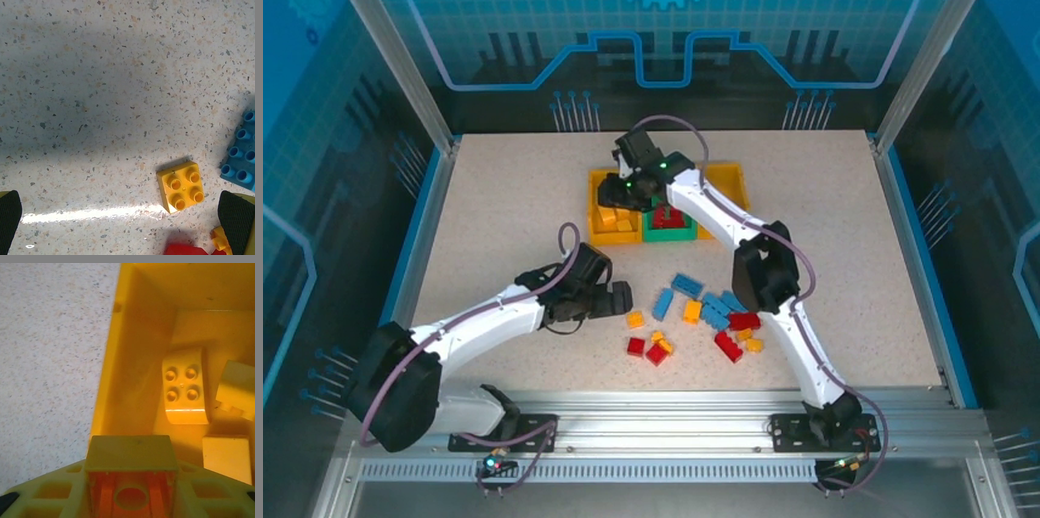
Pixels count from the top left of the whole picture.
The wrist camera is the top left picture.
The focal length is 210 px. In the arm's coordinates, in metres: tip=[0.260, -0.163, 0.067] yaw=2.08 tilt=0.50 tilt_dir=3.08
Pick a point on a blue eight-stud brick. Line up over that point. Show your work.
Blue eight-stud brick: at (252, 151)
Going straight down, the gripper lands at: (97, 170)
Offset right in the image ≈ 0.114 m
Offset up in the image ≈ 0.012 m
Image right, in the arm's axes = (cos(yaw), sin(yaw)) = (cos(2.08), sin(2.08)) = (-0.487, 0.873)
Image up, in the arm's axes = (-sin(yaw), cos(yaw)) = (-0.873, -0.487)
Move = offset right × image right + offset up × image up = 0.114 × (-0.487, 0.873) + 0.012 × (-0.873, -0.487) = (-0.066, 0.094) m
Target = tip + move = (0.260, -0.163) + (-0.066, 0.094) = (0.194, -0.069) m
Length of the move = √((-0.066)² + 0.094²) = 0.115 m
Lined up before moving (within 0.02 m)? 0.115 ≥ 0.02, so no
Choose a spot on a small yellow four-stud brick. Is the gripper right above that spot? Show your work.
Small yellow four-stud brick: at (181, 187)
Going straight down, the gripper lands at: (97, 170)
Offset right in the image ≈ 0.059 m
Offset up in the image ≈ -0.013 m
Image right, in the arm's axes = (cos(yaw), sin(yaw)) = (cos(2.08), sin(2.08)) = (-0.487, 0.873)
Image up, in the arm's axes = (-sin(yaw), cos(yaw)) = (-0.873, -0.487)
Move = offset right × image right + offset up × image up = 0.059 × (-0.487, 0.873) + (-0.013) × (-0.873, -0.487) = (-0.017, 0.058) m
Target = tip + move = (0.260, -0.163) + (-0.017, 0.058) = (0.243, -0.105) m
Length of the move = √((-0.017)² + 0.058²) = 0.060 m
Lined up (within 0.02 m)? 0.060 ≥ 0.02, so no
